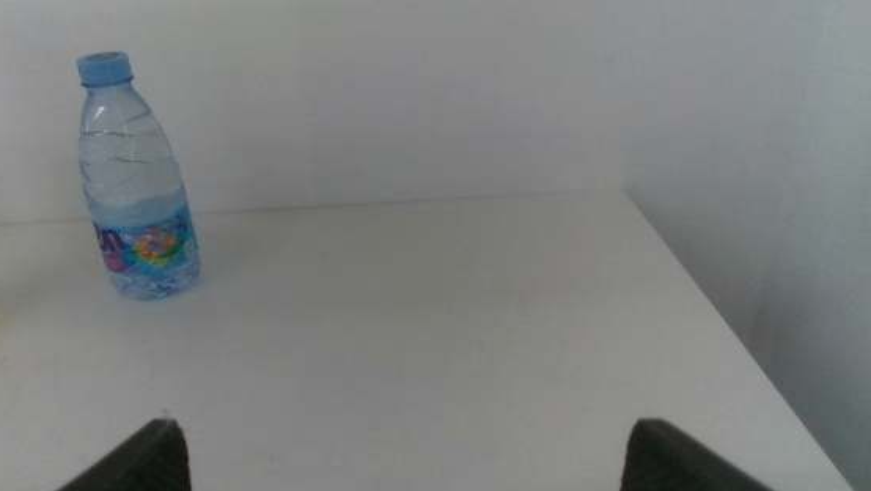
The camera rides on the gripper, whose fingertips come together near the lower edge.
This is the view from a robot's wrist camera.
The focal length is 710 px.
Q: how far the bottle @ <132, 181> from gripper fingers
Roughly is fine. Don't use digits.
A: sixteen inches
